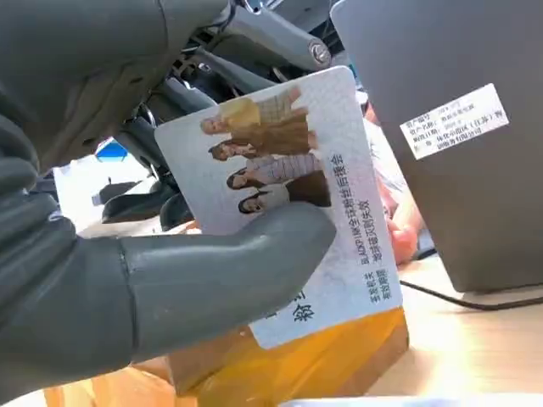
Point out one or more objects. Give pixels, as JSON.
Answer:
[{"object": "white card", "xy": [280, 169]}]

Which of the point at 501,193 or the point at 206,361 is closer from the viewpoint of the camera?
the point at 206,361

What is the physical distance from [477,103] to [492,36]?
42mm

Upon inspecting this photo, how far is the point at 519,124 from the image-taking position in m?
0.227

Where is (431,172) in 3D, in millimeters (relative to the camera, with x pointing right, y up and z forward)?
(123, 24, 270)

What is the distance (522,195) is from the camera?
0.799ft

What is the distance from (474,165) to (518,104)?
4.9cm

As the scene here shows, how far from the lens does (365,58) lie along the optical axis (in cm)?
26.1

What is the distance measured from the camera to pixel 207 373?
0.465ft

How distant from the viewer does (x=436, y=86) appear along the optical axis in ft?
0.801

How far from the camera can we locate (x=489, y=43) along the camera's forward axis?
0.219m

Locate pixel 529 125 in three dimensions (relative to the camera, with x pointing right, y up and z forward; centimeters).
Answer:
(17.0, 5.2, 22.5)

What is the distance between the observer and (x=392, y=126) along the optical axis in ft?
0.888

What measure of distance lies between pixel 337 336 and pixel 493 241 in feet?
0.535

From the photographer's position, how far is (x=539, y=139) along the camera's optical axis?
225mm

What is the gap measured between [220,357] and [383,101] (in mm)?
210

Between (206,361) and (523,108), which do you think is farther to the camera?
(523,108)
